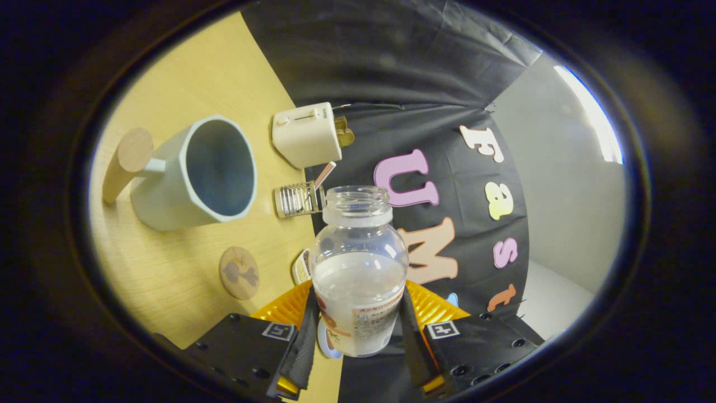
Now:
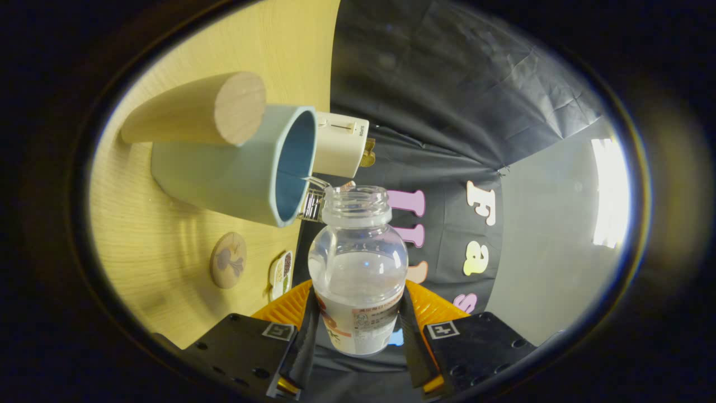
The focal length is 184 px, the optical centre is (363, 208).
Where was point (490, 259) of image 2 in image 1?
[514, 197]
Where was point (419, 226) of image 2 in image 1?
[429, 183]
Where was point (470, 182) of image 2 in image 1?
[462, 127]
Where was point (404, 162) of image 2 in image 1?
[389, 128]
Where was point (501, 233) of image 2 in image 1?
[514, 167]
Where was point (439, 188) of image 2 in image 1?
[434, 141]
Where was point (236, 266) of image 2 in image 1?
[248, 276]
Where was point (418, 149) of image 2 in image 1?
[398, 111]
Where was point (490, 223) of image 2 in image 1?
[498, 159]
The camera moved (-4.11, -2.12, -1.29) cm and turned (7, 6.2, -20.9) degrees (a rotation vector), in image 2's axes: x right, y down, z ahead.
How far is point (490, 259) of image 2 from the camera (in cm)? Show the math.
Same point in image 1: (514, 197)
Lens distortion: too large to triangulate
Depth ≈ 100.2 cm
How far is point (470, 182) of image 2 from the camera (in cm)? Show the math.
Same point in image 1: (462, 127)
Lens distortion: too large to triangulate
Depth ≈ 112.0 cm
